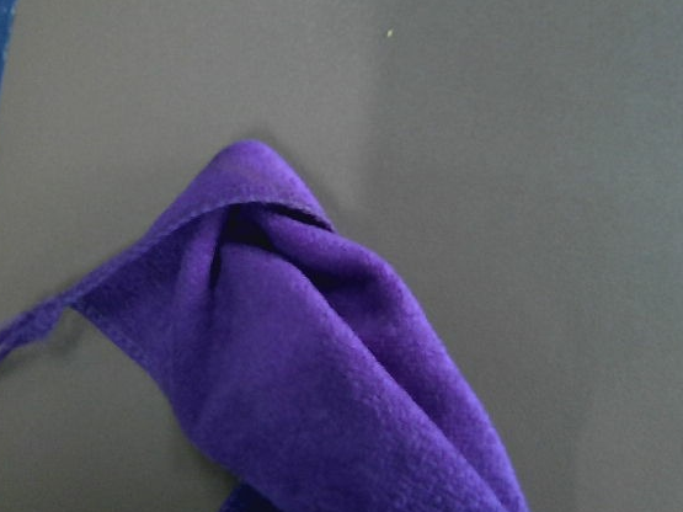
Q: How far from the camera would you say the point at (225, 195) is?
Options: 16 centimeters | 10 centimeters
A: 16 centimeters
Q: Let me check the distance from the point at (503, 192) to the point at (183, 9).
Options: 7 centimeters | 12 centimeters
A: 12 centimeters
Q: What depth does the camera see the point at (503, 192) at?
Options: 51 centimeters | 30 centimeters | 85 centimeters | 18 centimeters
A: 18 centimeters
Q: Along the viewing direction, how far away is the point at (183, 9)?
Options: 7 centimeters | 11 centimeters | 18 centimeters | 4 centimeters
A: 18 centimeters
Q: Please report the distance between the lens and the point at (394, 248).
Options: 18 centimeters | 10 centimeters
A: 18 centimeters
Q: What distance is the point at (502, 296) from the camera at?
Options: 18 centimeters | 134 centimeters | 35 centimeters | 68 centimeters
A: 18 centimeters
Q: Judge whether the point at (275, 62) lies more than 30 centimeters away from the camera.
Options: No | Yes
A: No
